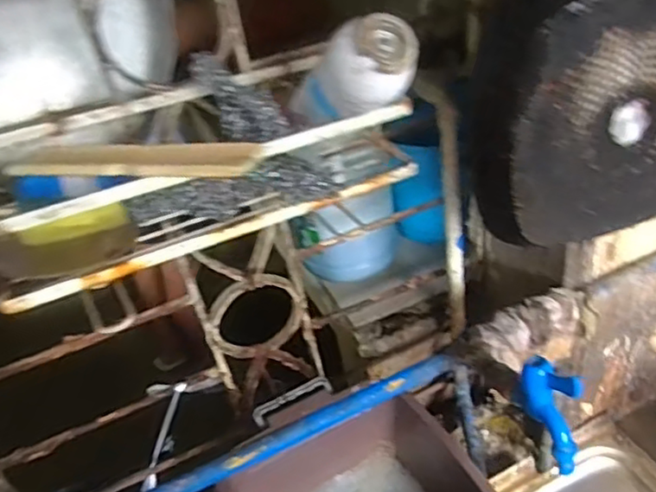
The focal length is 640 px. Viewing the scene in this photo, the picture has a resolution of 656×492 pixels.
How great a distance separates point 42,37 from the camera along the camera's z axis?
0.63 m

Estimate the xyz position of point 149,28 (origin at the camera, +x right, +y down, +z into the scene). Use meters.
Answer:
(-0.163, -0.202, 0.653)

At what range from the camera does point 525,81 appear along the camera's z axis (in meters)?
0.50

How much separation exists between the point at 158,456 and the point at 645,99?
0.70 meters

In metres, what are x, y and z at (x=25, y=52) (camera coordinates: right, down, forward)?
(-0.265, -0.170, 0.633)

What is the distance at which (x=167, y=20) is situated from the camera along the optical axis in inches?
24.40

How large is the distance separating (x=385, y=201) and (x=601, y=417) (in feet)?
1.45

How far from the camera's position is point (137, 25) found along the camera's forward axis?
649mm

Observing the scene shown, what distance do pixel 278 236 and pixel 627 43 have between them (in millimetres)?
396

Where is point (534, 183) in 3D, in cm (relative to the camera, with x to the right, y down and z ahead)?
(18.4, -5.4, 55.2)

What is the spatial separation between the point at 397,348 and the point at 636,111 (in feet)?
1.57

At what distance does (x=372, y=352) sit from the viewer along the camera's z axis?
2.929 ft

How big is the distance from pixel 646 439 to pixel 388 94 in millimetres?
678

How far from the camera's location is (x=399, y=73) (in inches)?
18.95

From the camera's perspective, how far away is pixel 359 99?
0.50m

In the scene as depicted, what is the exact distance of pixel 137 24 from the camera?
0.65 m

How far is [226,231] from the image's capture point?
0.52 m

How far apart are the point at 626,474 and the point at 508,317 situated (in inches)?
13.62
